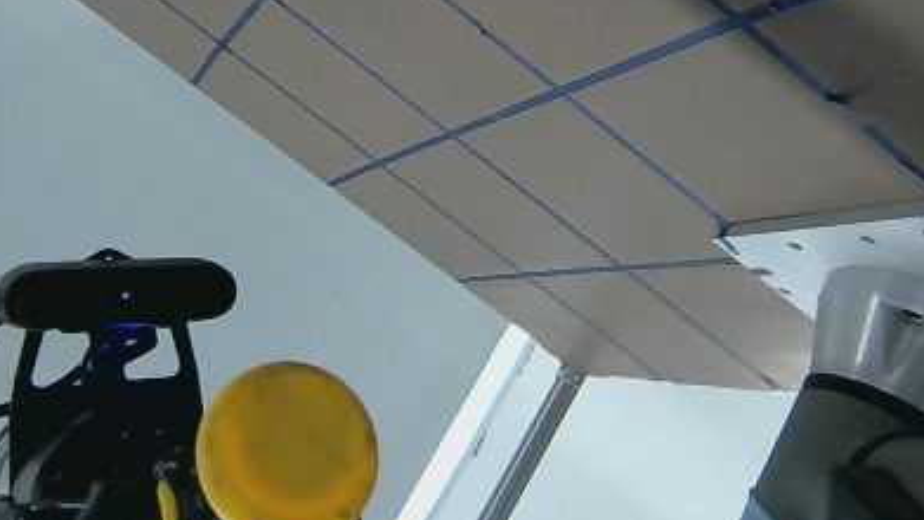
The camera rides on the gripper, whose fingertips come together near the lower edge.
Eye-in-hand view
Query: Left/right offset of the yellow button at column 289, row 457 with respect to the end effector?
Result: Left by 3.7 centimetres
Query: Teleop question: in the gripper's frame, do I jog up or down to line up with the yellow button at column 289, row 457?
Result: Down
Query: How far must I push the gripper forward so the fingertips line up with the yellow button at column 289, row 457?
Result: 7.1 centimetres
